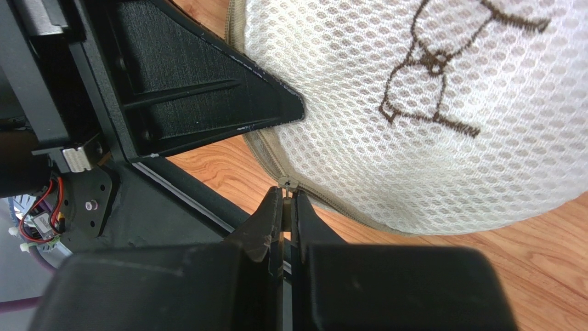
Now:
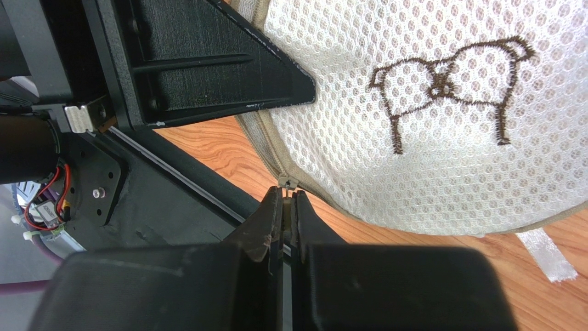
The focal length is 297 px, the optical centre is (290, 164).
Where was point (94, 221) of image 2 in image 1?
[88, 233]
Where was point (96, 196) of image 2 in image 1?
[89, 208]
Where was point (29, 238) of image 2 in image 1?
[26, 249]
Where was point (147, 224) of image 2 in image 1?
[139, 235]
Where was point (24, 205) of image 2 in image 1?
[20, 216]
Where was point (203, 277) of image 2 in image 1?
on the gripper
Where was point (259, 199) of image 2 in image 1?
[246, 210]
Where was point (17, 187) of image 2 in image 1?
[13, 199]
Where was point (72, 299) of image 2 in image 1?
on the gripper
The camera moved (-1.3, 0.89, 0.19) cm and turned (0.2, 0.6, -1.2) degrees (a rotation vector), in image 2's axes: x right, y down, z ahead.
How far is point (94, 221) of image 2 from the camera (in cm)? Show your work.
In image 1: (88, 233)
Lens distortion: small
Without the rotation = (88, 233) rotated by (-0.2, -0.6, 1.2) degrees = (82, 230)
Disparity in x = 82 - 94 = -12 px
Pixels from centre = 82 - 290 = -208 px
Depth = (focal length * move right - pixels from centre * move ahead) / disparity = (297 * (-1.3) - (-208) * 0.19) / (-12) = (-386.1 - (-39.52)) / (-12) = -346.58 / (-12) = 28.9 cm
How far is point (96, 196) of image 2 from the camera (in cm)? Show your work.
In image 1: (89, 208)
Lens distortion: small
Without the rotation = (89, 208) rotated by (-0.2, -0.6, 1.2) degrees = (83, 205)
Disparity in x = 83 - 96 = -13 px
Pixels from centre = 83 - 290 = -207 px
Depth = (focal length * move right - pixels from centre * move ahead) / disparity = (297 * (-1.3) - (-207) * 0.19) / (-13) = (-386.1 - (-39.33)) / (-13) = -346.77 / (-13) = 26.7 cm
